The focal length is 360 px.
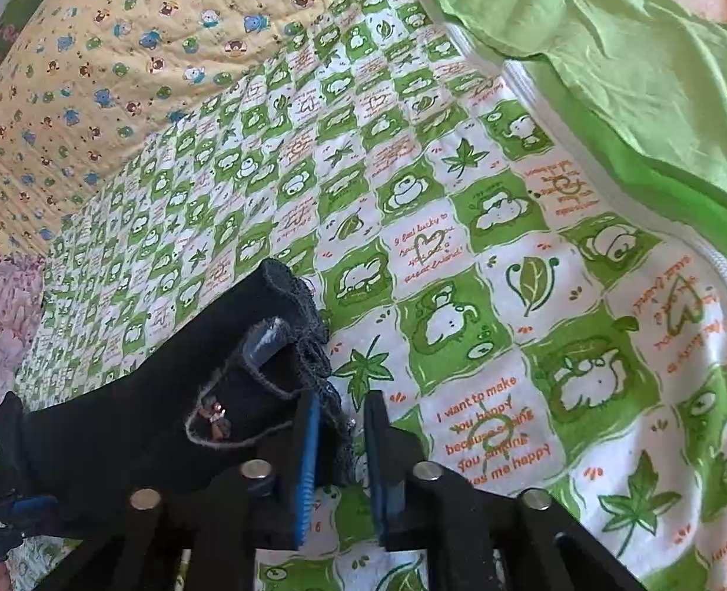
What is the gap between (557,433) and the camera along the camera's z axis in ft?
0.316

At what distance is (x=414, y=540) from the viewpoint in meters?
0.065

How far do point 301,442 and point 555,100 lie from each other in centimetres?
22.7

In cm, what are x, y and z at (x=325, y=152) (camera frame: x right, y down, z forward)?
(-3.0, -12.0, 28.6)

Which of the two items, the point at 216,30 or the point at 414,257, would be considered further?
the point at 216,30

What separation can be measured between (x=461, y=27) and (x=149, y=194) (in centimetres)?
44.9

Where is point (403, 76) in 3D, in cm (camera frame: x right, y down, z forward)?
(4.1, -20.7, 29.7)

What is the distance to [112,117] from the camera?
44.0 centimetres

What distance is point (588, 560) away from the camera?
0.046m

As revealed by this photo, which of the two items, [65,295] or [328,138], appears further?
[65,295]

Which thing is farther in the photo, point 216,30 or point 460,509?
point 216,30

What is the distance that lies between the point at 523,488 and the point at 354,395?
0.255 ft

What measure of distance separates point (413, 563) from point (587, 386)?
0.080 meters

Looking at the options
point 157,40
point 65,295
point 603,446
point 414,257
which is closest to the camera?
point 603,446

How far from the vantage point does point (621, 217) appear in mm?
127

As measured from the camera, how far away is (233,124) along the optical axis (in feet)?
1.315

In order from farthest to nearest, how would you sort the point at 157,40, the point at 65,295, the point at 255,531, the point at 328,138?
1. the point at 65,295
2. the point at 157,40
3. the point at 328,138
4. the point at 255,531

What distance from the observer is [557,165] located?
0.164 m

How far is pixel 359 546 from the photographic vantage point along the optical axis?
4.07 inches

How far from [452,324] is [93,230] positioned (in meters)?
0.622

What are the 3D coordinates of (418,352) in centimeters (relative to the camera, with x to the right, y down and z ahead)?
(2.2, 2.3, 14.2)

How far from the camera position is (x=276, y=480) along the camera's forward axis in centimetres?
7.3

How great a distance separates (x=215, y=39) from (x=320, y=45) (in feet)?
0.568
